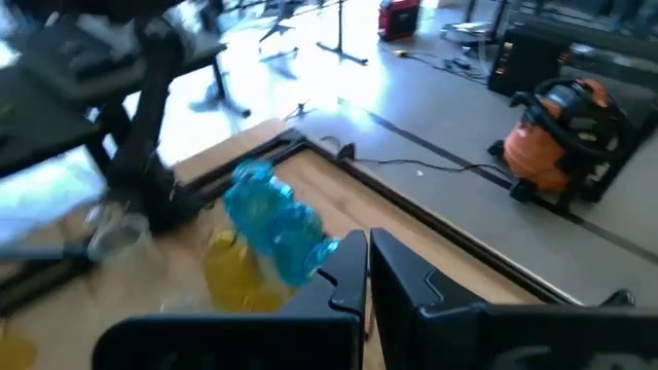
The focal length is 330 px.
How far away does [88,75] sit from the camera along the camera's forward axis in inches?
32.56

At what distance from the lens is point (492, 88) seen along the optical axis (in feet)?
9.47

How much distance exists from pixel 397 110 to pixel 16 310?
2454 mm

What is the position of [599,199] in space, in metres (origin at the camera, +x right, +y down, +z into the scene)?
(1.536, 0.087, 1.917)

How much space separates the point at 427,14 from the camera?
4.34m

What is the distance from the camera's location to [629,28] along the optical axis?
237.8 cm

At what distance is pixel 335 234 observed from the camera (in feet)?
2.19

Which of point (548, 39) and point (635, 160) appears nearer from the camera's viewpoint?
point (635, 160)

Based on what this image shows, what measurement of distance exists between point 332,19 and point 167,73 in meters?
3.54

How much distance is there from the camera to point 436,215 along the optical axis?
68.9 centimetres

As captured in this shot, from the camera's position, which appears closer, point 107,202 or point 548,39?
point 107,202

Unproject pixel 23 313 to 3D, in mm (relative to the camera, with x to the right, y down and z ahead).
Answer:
(-515, 213, 544)

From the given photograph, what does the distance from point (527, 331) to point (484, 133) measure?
2.63 metres

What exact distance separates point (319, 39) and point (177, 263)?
337.1cm

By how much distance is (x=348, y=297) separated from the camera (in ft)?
0.20

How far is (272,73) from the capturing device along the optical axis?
10.313 feet

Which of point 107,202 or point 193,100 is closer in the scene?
point 107,202

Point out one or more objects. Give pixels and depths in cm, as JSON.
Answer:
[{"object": "blue vases", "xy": [273, 222], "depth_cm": 38.7}]
